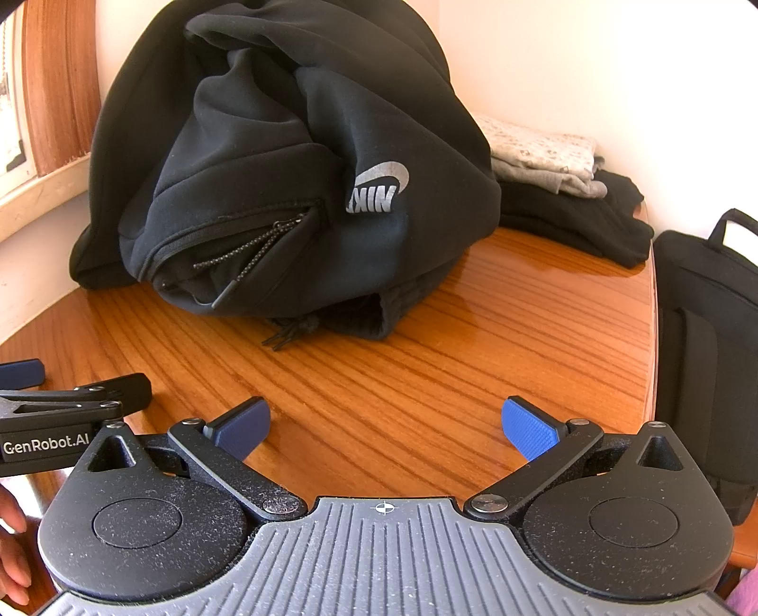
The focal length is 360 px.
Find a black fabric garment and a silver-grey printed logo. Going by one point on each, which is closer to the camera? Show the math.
Black fabric garment: pixel (601, 227), depth: about 31.2 cm
Silver-grey printed logo: pixel (374, 197), depth: about 16.1 cm
Compare the depths: 16.1 < 31.2
Closer to the camera: silver-grey printed logo
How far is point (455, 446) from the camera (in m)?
0.165
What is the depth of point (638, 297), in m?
0.264
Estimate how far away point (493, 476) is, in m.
0.152
